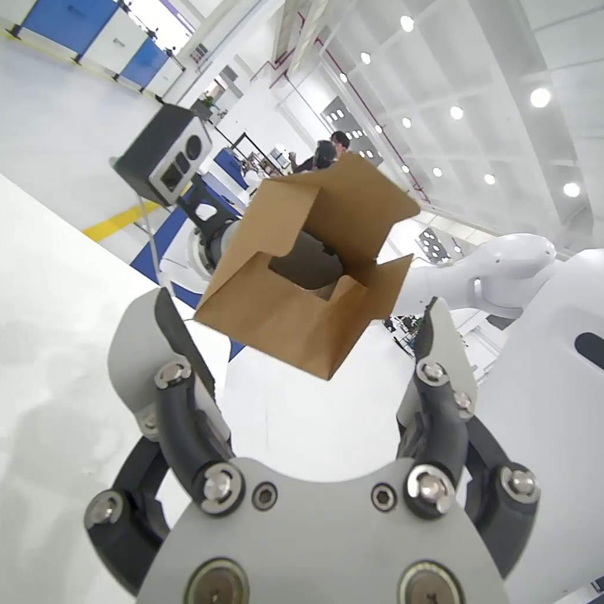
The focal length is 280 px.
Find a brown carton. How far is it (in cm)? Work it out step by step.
Position in the image: (347, 205)
Edges: (241, 220), (395, 298)
Span in pixels = √((395 - 241)² + (298 - 220)²) = 173 px
Real span ≈ 8.3 cm
Depth = focal length × real span / span in pixels = 280 × 8.3 / 173 = 13.4 cm
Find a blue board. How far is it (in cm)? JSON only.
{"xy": [54, 21], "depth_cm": 274.1}
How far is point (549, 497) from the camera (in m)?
0.250
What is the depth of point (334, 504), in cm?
5.8
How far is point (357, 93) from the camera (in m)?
7.150
